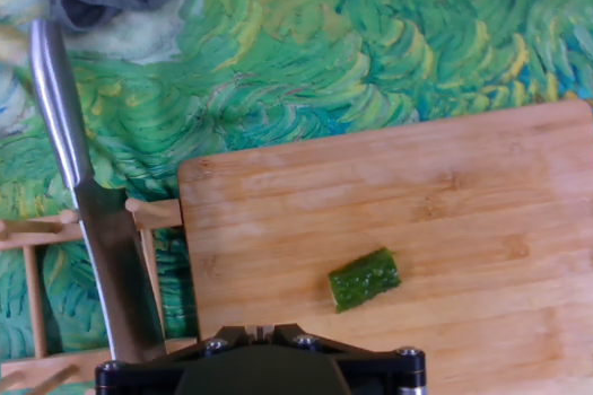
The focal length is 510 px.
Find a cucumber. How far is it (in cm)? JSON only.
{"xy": [367, 277], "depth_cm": 39.5}
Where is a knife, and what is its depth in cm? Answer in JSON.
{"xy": [106, 221], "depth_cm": 36.4}
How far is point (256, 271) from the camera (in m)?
0.41
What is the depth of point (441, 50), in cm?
43.5
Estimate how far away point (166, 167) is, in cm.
43.0
